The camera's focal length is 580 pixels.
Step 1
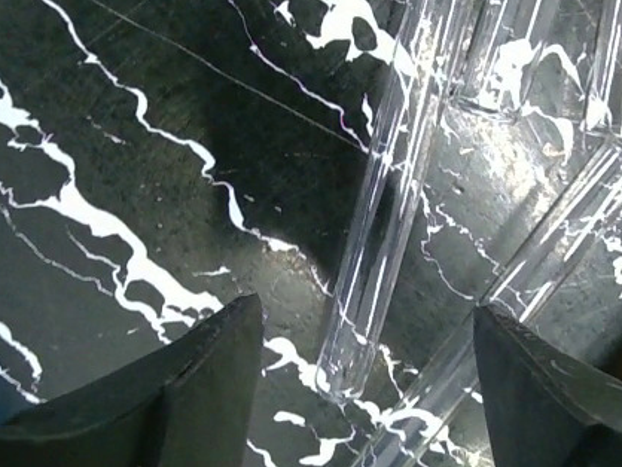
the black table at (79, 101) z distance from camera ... 0.17 meters
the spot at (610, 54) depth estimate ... 0.16 meters
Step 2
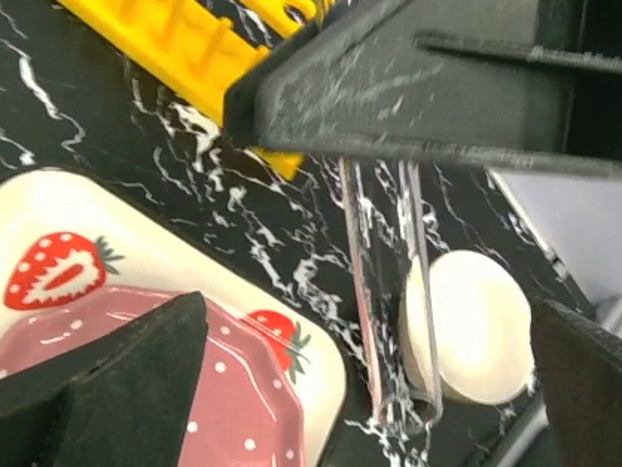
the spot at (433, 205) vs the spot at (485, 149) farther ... the spot at (433, 205)
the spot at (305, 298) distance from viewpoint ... 0.44 meters
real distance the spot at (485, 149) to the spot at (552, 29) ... 0.03 meters
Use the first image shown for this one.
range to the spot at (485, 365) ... 0.13 meters
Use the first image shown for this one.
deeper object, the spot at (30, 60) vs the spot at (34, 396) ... the spot at (34, 396)
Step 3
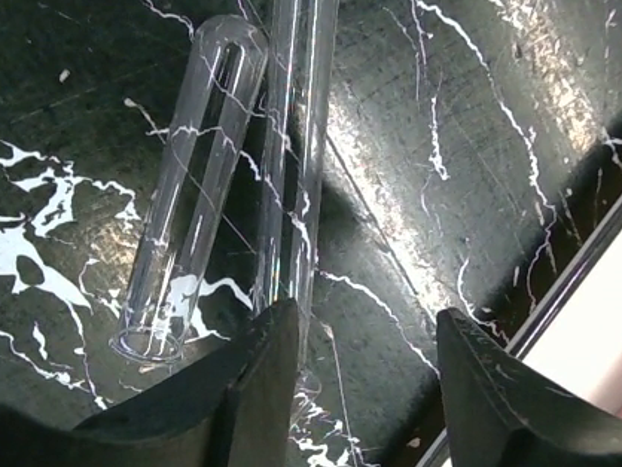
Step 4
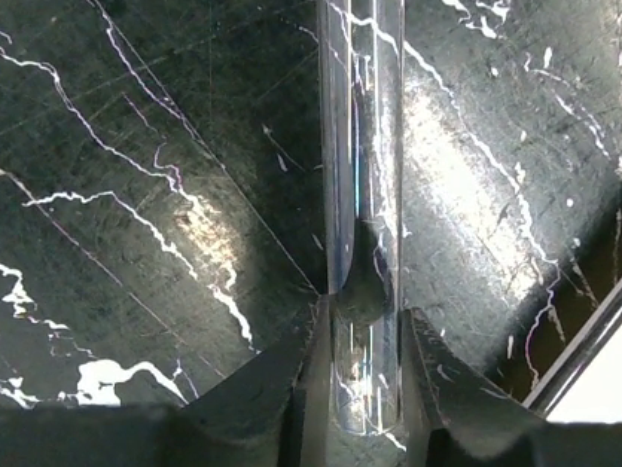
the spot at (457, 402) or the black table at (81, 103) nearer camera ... the spot at (457, 402)
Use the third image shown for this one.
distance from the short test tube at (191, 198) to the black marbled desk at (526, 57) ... 0.12 meters
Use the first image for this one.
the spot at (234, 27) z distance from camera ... 0.16 meters
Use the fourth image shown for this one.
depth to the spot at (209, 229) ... 0.15 meters
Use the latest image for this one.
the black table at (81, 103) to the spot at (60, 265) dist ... 0.04 meters
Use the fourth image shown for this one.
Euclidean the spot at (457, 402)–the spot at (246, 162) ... 0.08 meters
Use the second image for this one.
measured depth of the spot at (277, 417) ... 0.38 meters
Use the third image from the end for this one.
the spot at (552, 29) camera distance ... 0.12 meters
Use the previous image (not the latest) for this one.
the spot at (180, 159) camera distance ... 0.18 meters
